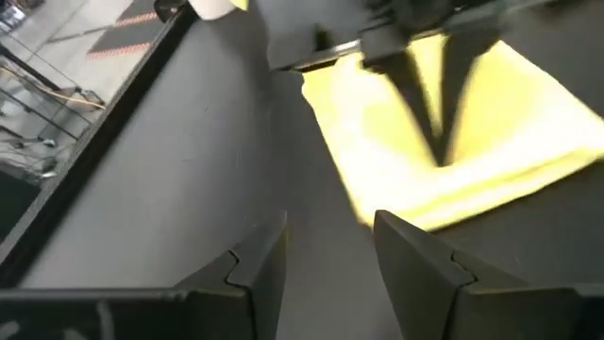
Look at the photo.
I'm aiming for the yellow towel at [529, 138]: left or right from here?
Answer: Right!
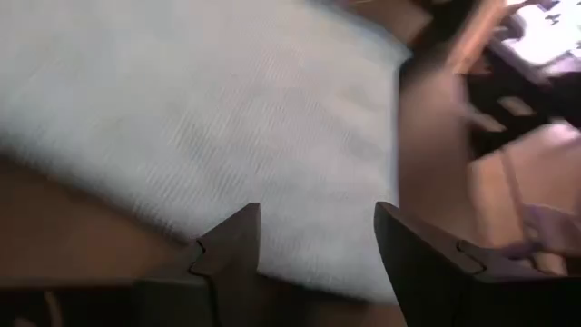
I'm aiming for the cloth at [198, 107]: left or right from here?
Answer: Left!
